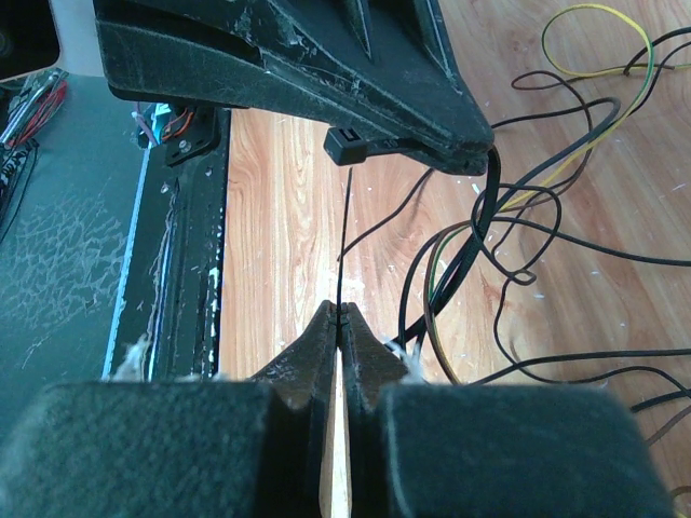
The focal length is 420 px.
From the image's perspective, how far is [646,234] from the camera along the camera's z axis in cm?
21.6

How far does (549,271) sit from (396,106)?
16.9 cm

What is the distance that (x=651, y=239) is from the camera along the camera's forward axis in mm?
214

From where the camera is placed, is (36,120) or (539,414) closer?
(539,414)

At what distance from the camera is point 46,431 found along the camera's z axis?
32 mm

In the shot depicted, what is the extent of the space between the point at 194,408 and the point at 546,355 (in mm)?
220

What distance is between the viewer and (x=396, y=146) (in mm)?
110

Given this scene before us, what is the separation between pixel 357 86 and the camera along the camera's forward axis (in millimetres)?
106

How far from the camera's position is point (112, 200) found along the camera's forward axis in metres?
0.494

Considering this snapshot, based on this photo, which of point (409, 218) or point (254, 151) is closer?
point (409, 218)

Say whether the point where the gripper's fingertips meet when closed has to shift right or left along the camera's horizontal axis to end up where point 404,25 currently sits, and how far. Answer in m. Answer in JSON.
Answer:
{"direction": "right", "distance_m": 0.026}

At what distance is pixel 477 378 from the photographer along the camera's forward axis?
0.227 m

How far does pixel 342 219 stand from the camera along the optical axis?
316 millimetres

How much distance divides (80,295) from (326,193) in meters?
0.301

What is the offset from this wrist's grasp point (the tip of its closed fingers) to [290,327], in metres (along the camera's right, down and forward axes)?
(-0.030, 0.031, 0.148)

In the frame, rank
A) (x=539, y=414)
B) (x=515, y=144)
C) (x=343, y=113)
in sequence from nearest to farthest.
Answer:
1. (x=539, y=414)
2. (x=343, y=113)
3. (x=515, y=144)

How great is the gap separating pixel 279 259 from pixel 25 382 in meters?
0.317

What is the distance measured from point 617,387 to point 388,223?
0.163m

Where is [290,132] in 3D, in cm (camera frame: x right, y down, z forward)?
(-4.8, -11.5, 38.9)

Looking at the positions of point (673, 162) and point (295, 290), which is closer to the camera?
point (673, 162)

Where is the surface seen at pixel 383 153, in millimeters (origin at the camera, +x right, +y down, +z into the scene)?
(11, -27, 112)

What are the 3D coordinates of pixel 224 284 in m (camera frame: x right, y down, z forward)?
(-0.098, 0.023, 0.348)

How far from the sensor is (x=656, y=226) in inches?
8.49

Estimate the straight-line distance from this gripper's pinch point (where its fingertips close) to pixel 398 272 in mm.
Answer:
134

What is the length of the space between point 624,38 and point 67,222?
59.5 cm

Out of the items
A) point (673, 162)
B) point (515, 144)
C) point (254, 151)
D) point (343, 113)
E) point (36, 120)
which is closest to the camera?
point (343, 113)

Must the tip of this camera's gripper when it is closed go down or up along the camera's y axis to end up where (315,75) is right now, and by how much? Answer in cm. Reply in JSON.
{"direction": "up", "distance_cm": 6.8}
